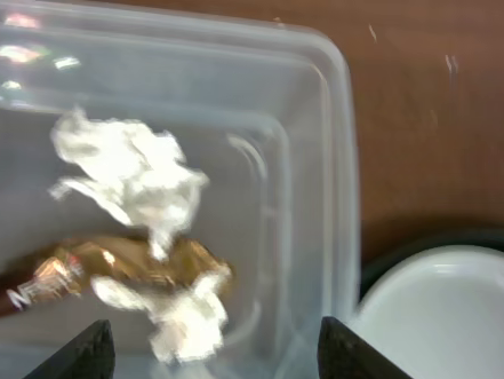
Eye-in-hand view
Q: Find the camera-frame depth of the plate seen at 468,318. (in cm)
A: 26.5 centimetres
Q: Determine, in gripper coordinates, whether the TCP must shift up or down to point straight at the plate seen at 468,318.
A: Down
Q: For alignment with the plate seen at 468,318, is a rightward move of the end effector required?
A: Yes
